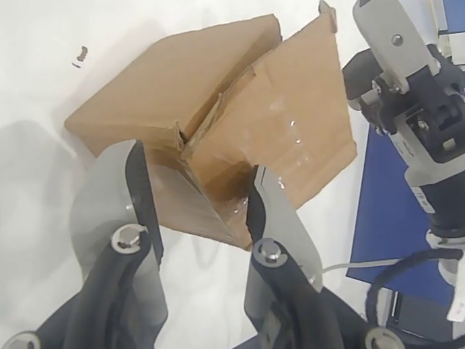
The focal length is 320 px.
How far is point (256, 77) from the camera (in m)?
0.126
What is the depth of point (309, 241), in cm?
9.9
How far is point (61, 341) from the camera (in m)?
0.073
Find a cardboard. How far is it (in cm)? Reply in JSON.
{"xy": [215, 102], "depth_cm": 12.5}
